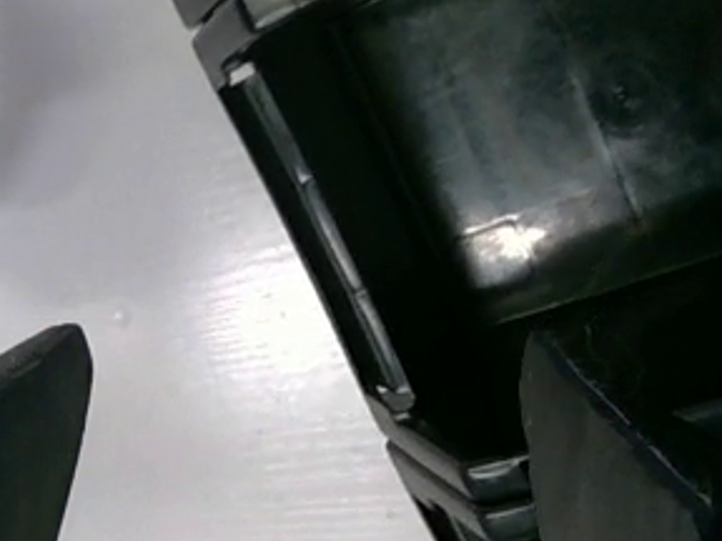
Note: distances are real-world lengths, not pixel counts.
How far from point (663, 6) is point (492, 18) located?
0.042 m

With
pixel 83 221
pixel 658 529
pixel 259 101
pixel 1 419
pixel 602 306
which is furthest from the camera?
pixel 83 221

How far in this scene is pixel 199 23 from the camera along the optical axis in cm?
23.5

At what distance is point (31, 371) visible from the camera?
0.399 feet

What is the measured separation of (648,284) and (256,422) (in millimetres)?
132

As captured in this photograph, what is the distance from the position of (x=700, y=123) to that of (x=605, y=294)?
0.052 m

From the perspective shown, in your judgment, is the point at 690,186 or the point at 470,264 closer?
the point at 690,186

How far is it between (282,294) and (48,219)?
82 mm

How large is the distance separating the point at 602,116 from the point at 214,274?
127 mm

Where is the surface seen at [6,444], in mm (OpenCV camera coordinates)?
(-40, 20, 111)

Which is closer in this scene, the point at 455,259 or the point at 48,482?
the point at 48,482

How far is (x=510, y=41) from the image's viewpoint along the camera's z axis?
0.255 m

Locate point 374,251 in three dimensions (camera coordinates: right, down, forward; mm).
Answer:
(3, -5, 253)

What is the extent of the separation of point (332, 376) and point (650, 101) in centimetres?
12.6

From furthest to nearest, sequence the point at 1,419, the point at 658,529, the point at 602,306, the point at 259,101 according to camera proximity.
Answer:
the point at 602,306 > the point at 259,101 > the point at 1,419 > the point at 658,529

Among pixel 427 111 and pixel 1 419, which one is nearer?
pixel 1 419

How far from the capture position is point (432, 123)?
0.269 metres

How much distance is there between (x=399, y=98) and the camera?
26.9 cm

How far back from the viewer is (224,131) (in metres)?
0.289

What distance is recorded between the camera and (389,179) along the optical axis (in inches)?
10.61

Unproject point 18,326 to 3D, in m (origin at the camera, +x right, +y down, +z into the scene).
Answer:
(-0.117, 0.019, 0.335)

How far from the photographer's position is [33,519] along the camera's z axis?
121 mm

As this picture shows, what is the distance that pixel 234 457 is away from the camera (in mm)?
329
